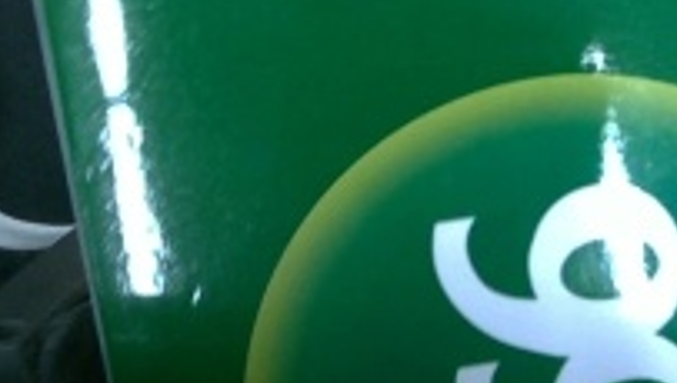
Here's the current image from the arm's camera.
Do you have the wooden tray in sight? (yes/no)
No.
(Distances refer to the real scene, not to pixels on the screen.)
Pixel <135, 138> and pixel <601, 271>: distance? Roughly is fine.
4 cm.
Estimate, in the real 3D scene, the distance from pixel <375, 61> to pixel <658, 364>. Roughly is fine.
4 cm.
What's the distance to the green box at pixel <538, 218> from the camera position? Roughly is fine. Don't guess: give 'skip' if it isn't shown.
6 cm.
